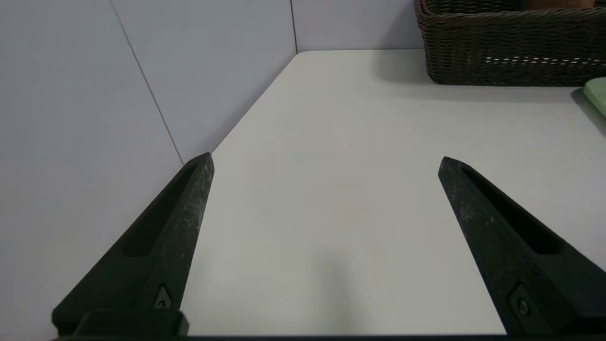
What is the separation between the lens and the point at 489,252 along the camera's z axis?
0.09 m

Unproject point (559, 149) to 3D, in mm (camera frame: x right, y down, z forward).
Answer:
(260, -24, 305)

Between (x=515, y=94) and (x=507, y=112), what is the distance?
51 millimetres

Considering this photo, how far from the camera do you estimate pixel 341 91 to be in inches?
18.36

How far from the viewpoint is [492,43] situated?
37.2 centimetres

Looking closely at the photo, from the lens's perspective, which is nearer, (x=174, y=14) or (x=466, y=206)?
(x=466, y=206)

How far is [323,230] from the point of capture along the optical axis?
0.26m

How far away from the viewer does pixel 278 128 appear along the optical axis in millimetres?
401

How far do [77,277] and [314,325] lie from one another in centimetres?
19.1

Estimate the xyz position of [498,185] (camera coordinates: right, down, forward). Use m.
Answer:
(0.179, 0.012, 0.275)

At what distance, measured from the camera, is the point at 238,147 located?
14.86 inches

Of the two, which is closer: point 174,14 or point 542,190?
point 542,190

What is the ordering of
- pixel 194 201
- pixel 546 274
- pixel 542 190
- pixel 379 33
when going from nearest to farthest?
pixel 546 274 < pixel 194 201 < pixel 542 190 < pixel 379 33

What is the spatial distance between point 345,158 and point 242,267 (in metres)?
0.16

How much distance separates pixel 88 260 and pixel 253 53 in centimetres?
35.8

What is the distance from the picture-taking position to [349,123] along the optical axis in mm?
391

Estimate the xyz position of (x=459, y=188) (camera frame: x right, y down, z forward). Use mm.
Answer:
(55, 6, 106)

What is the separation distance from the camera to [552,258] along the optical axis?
72mm

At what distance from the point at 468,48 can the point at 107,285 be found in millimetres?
448

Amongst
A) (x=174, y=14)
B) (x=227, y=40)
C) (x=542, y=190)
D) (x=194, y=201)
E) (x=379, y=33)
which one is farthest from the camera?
(x=379, y=33)

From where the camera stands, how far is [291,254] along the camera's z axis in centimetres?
24.4

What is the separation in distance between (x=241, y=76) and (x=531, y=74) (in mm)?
394

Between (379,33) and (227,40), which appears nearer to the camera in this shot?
(227,40)
